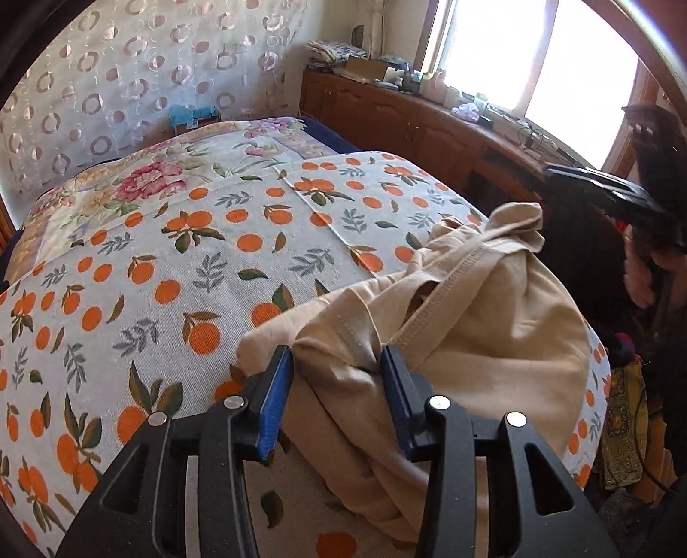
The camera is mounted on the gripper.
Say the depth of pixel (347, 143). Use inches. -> 39.9 in
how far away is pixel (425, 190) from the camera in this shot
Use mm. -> 309 mm
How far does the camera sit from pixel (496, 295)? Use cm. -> 12.8 cm
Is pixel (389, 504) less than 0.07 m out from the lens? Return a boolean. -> False
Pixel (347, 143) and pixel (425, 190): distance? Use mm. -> 864 mm
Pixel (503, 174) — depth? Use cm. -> 93.5 cm
